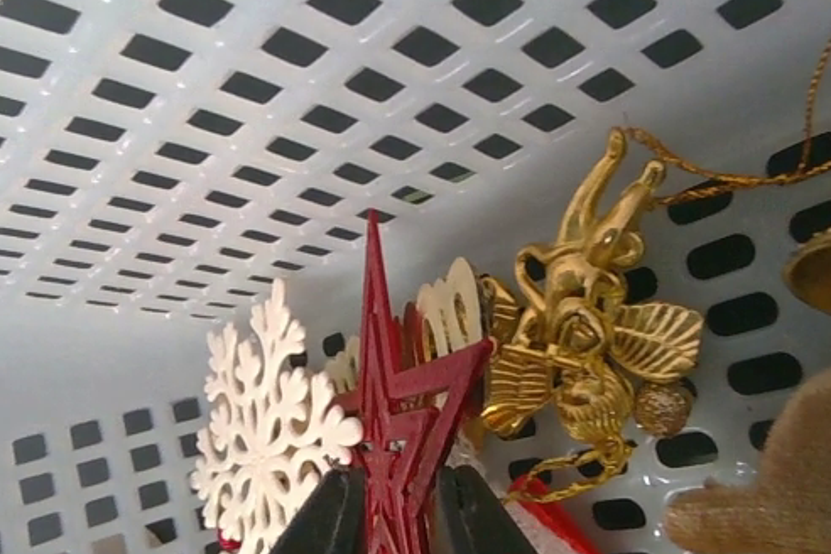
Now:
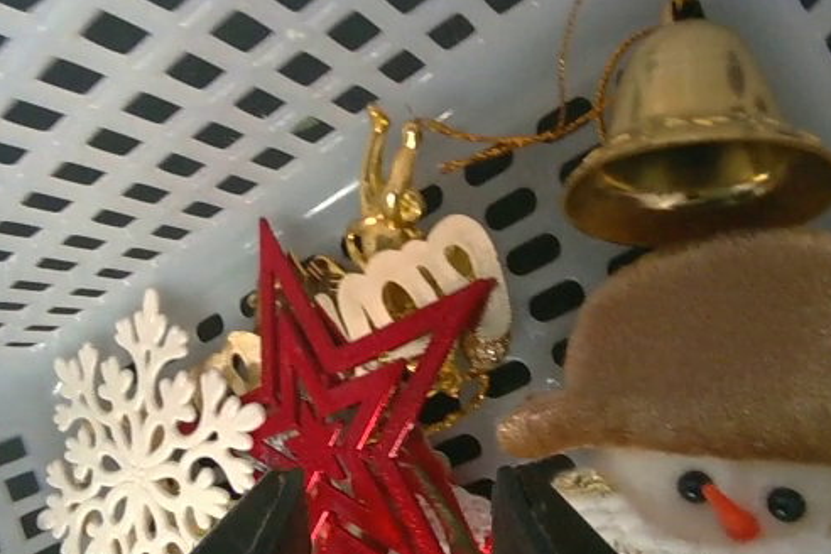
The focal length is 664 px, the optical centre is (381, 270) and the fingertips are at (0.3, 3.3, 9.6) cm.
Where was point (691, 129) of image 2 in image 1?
out of view
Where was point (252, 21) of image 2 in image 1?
[437, 36]
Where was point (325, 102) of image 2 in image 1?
[513, 120]
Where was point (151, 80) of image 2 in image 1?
[328, 94]
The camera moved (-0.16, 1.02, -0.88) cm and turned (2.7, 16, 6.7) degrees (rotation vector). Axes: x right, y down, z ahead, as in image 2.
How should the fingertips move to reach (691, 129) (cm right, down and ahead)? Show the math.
Same point in image 1: out of view, so can't triangulate
Depth by eye ≈ 8.2 cm
Right of the camera = (x - centre x) · depth / focal length = (691 - 381) · 8.2 / 664 = 3.8 cm
Down from the camera = (y - centre y) · depth / focal length = (129 - 270) · 8.2 / 664 = -1.7 cm
From the fingertips = (right, down, depth) - fingertips = (3.8, -1.7, 8.2) - (0.3, 3.3, 9.6) = (3.5, -5.0, -1.4) cm
Between the fingers? no
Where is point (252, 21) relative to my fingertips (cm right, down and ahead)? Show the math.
Same point in image 1: (437, 36)
Lens distortion: small
Corrected for the turn = (437, 36) rotated by (-2.7, -16, -6.7) degrees = (224, 72)
Parallax in y = 72 - 21 = 51 px
Pixels from centre = 72 - 270 = -198 px
Depth = (focal length · move down - pixels from centre · move ahead) / parallax = (664 · 1.02 - (-198) · (-0.88)) / 51 = (677.28 - 174.24) / 51 = 503.04 / 51 = 9.9 cm
Right of the camera = (x - centre x) · depth / focal length = (252 - 381) · 9.9 / 664 = -1.9 cm
Down from the camera = (y - centre y) · depth / focal length = (21 - 270) · 9.9 / 664 = -3.7 cm
From the fingertips = (right, down, depth) - fingertips = (-1.9, -3.7, 9.9) - (0.3, 3.3, 9.6) = (-2.2, -7.0, 0.3) cm
Between the fingers? no
